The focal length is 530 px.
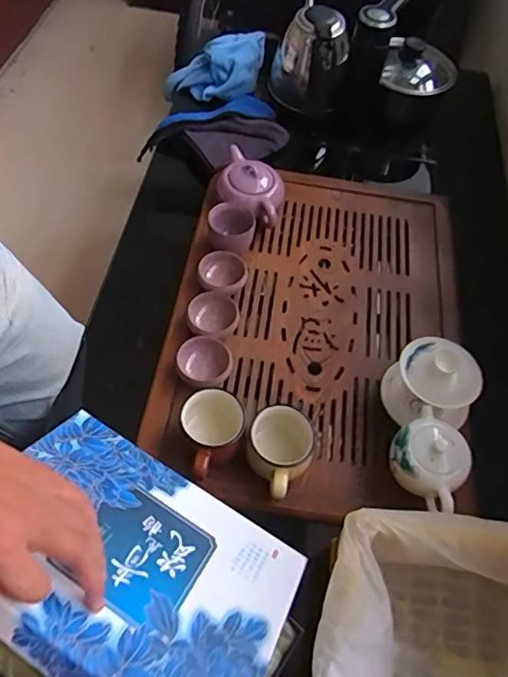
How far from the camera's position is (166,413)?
623mm

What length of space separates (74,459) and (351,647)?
271mm

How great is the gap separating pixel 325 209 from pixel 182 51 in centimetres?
73.6

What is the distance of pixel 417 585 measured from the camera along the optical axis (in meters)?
0.535

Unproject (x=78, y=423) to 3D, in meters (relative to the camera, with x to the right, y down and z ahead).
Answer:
(-0.163, 0.079, 0.490)

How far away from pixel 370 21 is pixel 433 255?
356 millimetres

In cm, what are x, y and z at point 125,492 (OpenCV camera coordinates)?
(-11.1, 13.2, 45.2)

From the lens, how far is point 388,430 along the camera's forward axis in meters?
0.624

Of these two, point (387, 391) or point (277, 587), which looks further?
point (387, 391)

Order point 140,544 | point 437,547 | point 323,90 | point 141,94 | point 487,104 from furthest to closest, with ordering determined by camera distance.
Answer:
point 141,94 → point 487,104 → point 323,90 → point 437,547 → point 140,544

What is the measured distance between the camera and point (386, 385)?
2.132ft

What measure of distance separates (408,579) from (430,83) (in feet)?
2.694

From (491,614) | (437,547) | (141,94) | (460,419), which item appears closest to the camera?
(437,547)

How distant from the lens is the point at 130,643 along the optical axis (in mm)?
355

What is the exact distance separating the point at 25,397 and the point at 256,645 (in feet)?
1.207

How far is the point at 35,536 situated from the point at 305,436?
33.6cm

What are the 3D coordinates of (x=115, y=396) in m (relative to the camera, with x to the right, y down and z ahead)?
(-0.167, 0.070, 0.634)

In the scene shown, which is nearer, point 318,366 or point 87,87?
point 318,366

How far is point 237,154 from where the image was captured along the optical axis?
0.803 m

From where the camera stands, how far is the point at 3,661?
41.2 centimetres

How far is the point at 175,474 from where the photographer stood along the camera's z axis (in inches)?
19.12

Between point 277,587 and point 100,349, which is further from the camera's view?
point 100,349

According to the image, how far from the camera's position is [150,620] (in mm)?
374
